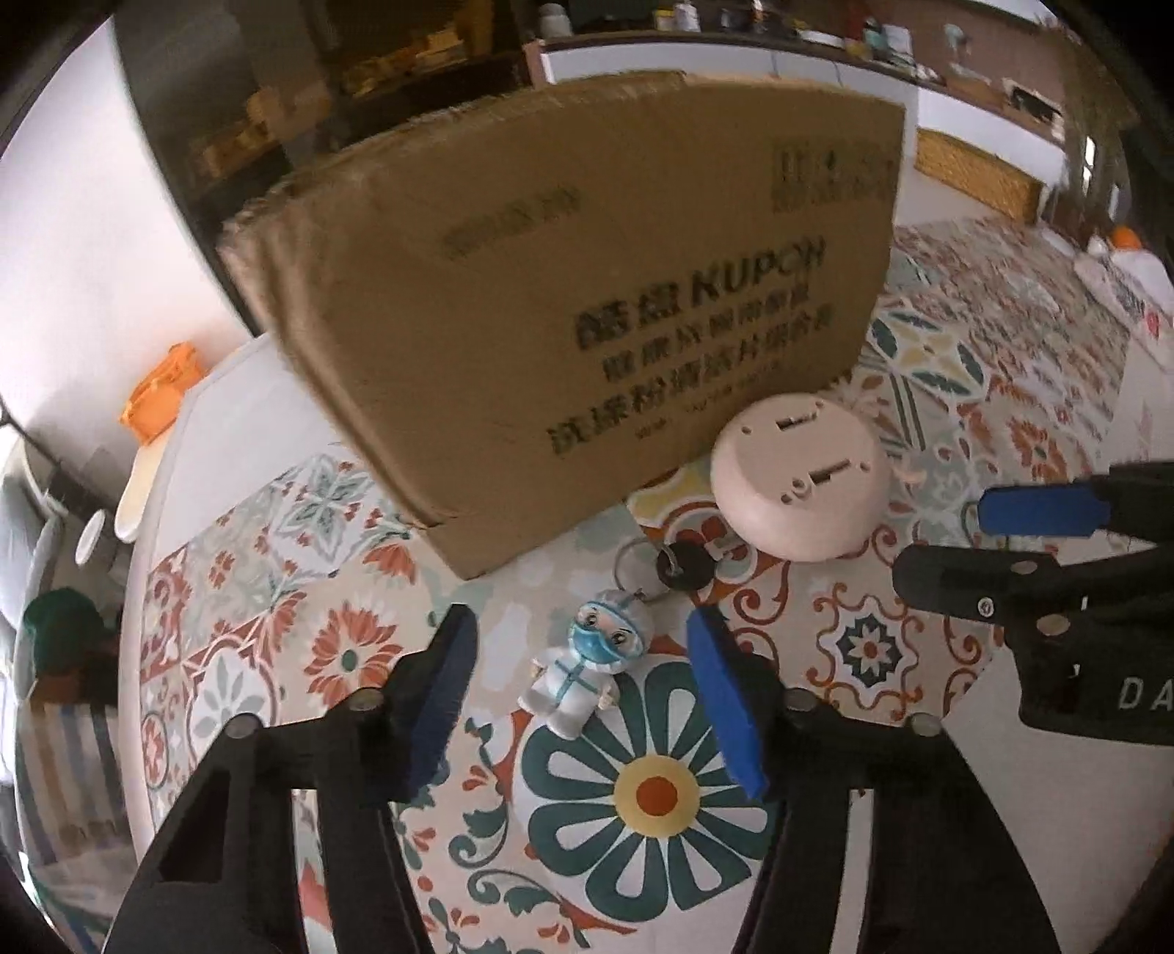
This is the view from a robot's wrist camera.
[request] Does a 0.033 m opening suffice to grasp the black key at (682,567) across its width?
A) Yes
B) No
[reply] A
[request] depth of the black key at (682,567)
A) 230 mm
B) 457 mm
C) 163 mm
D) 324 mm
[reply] C
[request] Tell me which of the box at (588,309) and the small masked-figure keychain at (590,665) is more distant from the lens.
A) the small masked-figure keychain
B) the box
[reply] A
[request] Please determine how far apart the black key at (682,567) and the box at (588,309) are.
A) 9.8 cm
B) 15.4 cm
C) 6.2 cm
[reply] A
